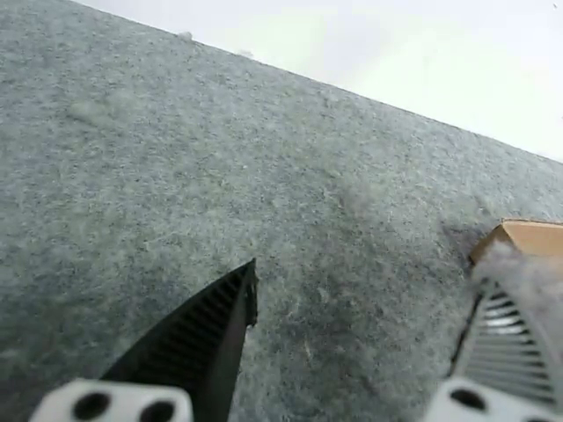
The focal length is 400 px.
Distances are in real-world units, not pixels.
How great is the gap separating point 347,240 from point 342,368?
9.1 centimetres

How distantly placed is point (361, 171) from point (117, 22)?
0.265 m

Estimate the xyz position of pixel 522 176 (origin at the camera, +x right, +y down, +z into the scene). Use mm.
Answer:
(263, -39, 431)

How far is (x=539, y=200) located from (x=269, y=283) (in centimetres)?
32.8

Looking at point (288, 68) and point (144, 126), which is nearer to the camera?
point (144, 126)

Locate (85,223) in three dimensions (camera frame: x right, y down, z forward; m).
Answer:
(-0.106, 0.006, 0.216)

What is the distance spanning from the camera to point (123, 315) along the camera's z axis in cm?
19.1

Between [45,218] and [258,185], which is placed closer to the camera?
[45,218]

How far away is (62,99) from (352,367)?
257 millimetres

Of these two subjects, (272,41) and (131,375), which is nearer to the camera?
(131,375)

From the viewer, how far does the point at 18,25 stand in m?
0.319

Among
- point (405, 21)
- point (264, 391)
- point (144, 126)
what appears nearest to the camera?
point (264, 391)

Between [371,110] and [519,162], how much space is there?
7.31 inches

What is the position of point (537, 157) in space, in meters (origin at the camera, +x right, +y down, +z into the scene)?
(0.307, -0.065, 0.476)

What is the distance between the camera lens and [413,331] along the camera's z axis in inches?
9.45

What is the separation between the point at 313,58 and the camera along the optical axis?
42.0 cm

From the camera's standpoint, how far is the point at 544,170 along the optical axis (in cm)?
45.9

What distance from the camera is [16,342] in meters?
0.168

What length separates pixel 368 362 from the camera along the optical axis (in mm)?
216

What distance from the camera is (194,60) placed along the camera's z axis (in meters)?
0.369

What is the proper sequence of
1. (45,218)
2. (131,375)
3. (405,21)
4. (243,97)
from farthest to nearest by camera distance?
(405,21), (243,97), (45,218), (131,375)

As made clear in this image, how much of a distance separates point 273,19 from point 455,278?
0.291 meters

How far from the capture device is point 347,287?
0.246 metres
